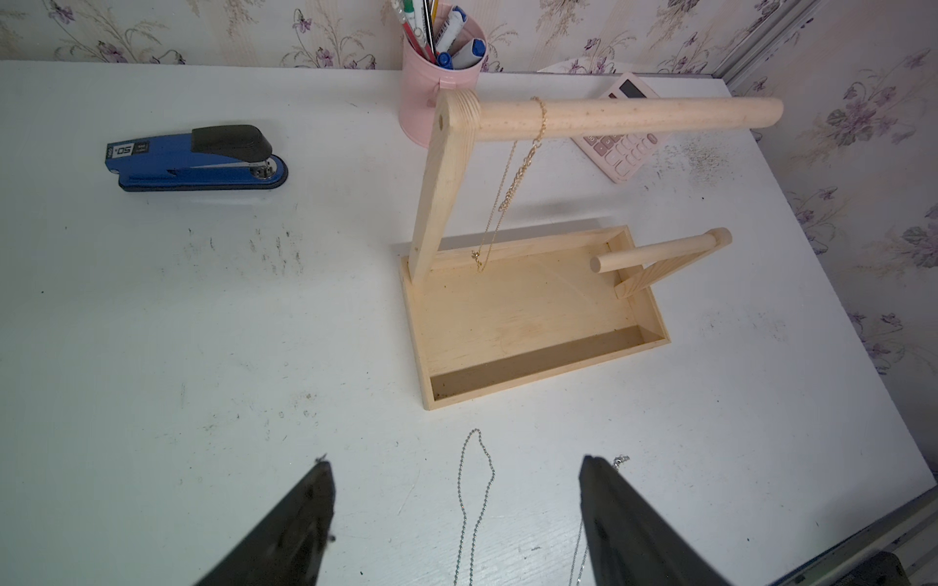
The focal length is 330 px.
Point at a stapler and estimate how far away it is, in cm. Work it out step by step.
Position in the image: (220, 157)
Edges: (195, 128), (197, 189)
Size in the image = √((197 − 195)² + (189 − 128)²) = 61 px
Actual size ≈ 6.0 cm
Depth = focal length × actual size / size in the image = 330 × 6.0 / 61 = 32.5 cm
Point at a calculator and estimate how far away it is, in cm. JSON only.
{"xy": [617, 153], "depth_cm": 49.8}
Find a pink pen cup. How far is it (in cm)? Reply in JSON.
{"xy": [425, 78], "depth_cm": 35.1}
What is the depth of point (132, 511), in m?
0.270
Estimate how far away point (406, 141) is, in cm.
43.8
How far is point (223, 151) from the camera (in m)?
0.324
